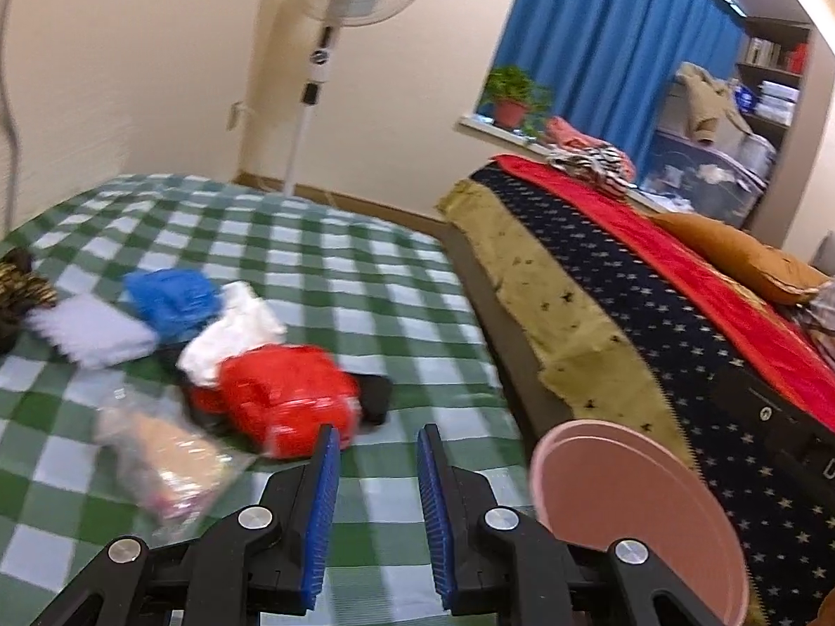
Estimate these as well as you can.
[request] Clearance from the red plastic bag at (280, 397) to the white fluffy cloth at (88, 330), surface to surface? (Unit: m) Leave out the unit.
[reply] 0.055
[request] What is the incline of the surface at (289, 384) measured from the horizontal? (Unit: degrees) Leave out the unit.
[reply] 15
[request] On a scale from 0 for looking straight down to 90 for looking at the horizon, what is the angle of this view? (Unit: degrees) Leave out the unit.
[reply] 62
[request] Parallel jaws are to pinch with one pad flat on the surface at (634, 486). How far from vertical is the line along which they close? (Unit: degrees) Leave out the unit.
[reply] 71
